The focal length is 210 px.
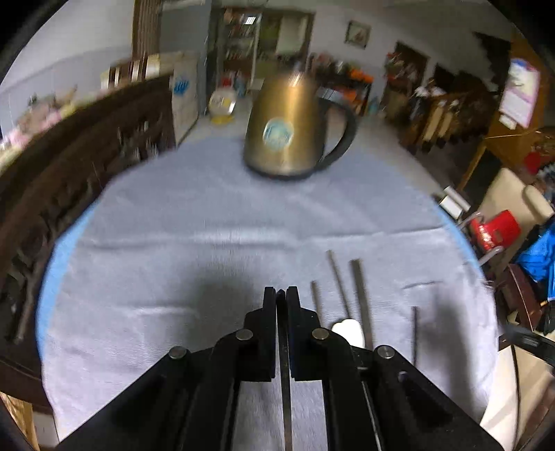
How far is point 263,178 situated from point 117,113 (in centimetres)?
41.7

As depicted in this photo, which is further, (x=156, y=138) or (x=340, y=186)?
(x=156, y=138)

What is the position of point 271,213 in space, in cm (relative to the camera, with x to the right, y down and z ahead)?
(-0.9, -3.9, 34.5)

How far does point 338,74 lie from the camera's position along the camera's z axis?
9.166ft

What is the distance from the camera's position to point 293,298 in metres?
0.103

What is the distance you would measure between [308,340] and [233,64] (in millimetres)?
4663

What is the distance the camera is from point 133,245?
0.269 m

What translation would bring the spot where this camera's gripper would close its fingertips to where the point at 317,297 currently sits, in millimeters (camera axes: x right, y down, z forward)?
(51, 40, 125)

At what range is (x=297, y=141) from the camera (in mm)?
385

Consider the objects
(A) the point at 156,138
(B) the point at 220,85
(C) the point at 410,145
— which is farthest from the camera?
(B) the point at 220,85

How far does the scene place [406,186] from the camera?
1.589 ft

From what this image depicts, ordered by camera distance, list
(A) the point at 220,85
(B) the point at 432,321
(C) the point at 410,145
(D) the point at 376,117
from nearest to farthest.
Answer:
(B) the point at 432,321 → (C) the point at 410,145 → (A) the point at 220,85 → (D) the point at 376,117

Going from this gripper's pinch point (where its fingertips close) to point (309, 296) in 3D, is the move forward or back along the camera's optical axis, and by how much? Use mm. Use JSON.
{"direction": "forward", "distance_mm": 126}

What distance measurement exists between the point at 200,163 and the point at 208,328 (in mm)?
352

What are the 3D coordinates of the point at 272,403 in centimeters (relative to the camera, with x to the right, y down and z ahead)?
(-0.4, 16.7, 16.8)

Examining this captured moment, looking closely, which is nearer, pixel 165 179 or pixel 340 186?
pixel 165 179

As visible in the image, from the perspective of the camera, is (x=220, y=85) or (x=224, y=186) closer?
(x=224, y=186)

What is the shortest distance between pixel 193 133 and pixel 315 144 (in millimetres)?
2037

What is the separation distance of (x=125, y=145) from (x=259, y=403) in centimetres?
62.6

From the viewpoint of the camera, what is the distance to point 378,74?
316.0cm

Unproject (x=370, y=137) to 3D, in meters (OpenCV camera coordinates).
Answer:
(1.283, -1.380, 2.498)

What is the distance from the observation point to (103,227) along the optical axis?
28.2 cm

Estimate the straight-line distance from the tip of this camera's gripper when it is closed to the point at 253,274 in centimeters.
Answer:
14.2

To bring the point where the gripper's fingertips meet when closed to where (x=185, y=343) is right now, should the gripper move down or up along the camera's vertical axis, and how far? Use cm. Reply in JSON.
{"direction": "down", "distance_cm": 8.1}

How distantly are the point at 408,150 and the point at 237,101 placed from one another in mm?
2823

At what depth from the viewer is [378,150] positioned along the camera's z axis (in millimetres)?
2240

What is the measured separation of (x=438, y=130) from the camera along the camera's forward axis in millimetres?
2172
